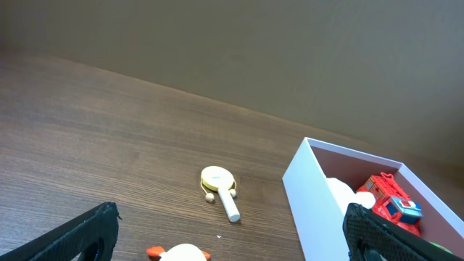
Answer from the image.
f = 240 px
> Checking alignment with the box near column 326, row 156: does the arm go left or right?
right
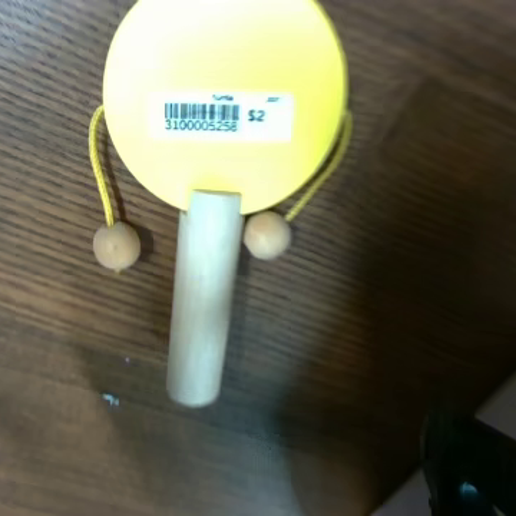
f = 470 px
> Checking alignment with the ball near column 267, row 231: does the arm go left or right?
right
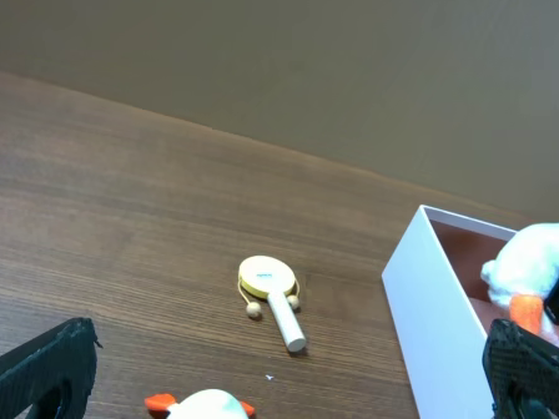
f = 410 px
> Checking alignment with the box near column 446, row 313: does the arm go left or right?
right
